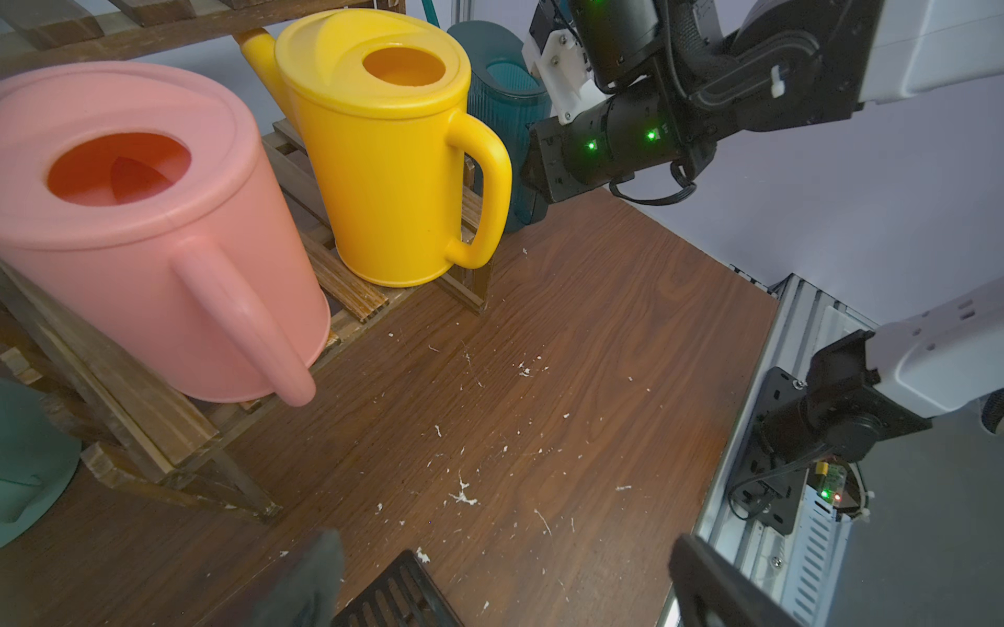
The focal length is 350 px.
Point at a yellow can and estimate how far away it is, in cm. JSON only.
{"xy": [364, 74], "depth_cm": 17.6}
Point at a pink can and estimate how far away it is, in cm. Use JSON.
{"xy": [148, 227], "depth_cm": 11.5}
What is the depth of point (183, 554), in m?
0.289
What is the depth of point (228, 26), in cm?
18.5
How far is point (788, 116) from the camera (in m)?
0.206
